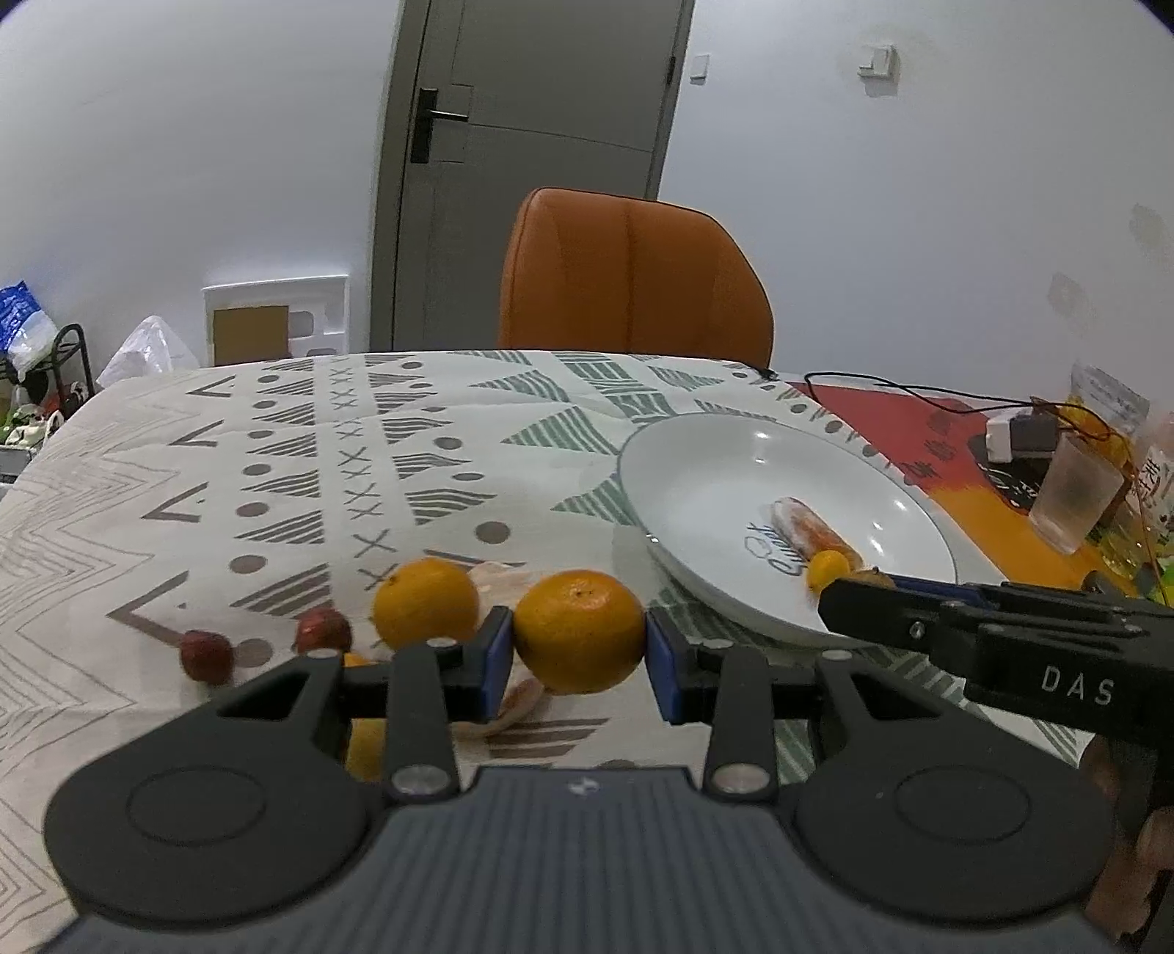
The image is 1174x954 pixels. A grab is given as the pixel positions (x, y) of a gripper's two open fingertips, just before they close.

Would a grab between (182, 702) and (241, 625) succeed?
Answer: Yes

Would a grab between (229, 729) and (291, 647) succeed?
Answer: No

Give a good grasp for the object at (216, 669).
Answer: [[207, 700], [210, 628]]

